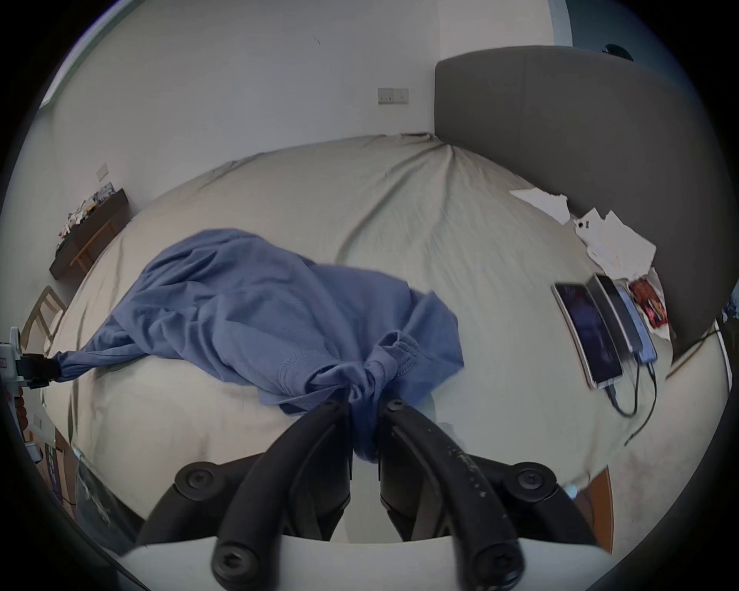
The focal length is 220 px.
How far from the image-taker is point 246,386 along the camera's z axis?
176 millimetres

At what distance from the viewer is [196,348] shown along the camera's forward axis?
0.180 m

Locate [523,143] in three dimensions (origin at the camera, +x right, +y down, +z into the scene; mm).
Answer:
(493, -489, 471)

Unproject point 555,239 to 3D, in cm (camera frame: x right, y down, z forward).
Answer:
(35.8, -10.9, 31.3)

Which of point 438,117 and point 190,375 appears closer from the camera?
point 190,375

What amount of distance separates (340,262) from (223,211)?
428mm

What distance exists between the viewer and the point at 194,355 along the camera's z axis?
0.581ft

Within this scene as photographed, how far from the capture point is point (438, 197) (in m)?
0.412

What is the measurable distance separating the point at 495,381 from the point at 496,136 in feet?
2.828

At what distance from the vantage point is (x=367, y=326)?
190 millimetres

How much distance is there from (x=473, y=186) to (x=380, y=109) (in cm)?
94.6

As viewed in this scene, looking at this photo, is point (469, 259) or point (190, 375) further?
point (469, 259)

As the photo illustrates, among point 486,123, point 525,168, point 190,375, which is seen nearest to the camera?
point 190,375

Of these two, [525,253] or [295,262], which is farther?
[525,253]

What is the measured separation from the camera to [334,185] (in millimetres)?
489

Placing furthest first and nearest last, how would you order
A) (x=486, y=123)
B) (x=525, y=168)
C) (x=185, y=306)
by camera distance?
(x=486, y=123), (x=525, y=168), (x=185, y=306)

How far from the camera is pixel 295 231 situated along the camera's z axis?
351 mm

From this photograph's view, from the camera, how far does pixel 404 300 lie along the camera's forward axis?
197mm

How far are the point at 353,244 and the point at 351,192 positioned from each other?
7.99 inches

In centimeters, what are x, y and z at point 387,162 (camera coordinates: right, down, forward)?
(5.5, -42.4, 61.1)

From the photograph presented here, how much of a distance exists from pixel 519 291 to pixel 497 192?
34.7 cm

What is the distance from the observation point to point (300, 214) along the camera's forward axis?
39.4cm

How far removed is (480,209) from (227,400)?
498 mm
